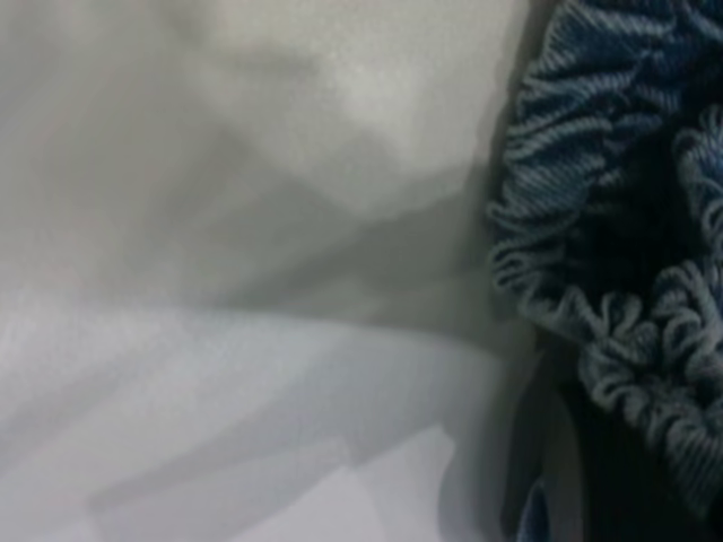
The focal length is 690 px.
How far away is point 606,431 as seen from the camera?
10.8 centimetres

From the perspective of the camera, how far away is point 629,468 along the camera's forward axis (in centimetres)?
9.8

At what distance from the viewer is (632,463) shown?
0.328ft

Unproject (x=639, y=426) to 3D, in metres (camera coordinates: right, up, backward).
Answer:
(0.043, -0.023, -0.111)

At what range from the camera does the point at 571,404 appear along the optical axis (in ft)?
0.388

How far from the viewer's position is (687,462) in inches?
4.03

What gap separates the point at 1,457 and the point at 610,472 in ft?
0.314

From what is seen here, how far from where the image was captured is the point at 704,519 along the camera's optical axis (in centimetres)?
9.6

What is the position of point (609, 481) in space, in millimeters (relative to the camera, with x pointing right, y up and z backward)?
(32, -27, -94)

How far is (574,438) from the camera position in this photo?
108mm

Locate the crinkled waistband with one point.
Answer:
[609,283]

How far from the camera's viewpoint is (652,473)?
0.100 meters
